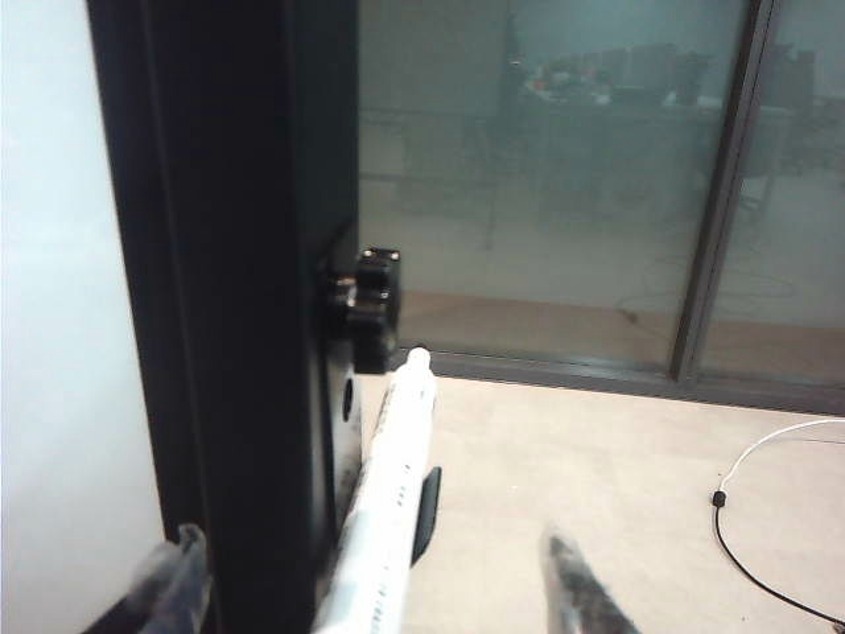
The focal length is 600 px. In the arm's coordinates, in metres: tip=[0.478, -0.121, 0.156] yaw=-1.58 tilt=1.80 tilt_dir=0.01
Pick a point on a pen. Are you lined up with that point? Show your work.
Pen: pixel (390, 489)
Spot straight below the gripper: (370, 624)
Offset right in the image: about 0.000 m
Offset up in the image: about 0.032 m
Image right, in the arm's axes = (cos(yaw), sin(yaw)) = (cos(-1.58), sin(-1.58)) = (-0.009, -1.000)
Image up, in the arm's axes = (-sin(yaw), cos(yaw)) = (1.000, -0.009)
Move = offset right * image right + offset up * image up = 0.000 * (-0.009, -1.000) + 0.032 * (1.000, -0.009) = (0.032, 0.000) m
New position = tip + move = (0.478, -0.121) + (0.032, 0.000) = (0.510, -0.121) m
Length of the move = sqrt(0.032^2 + 0.000^2) = 0.032 m
Lined up (within 0.02 m)? 0.032 >= 0.02, so no
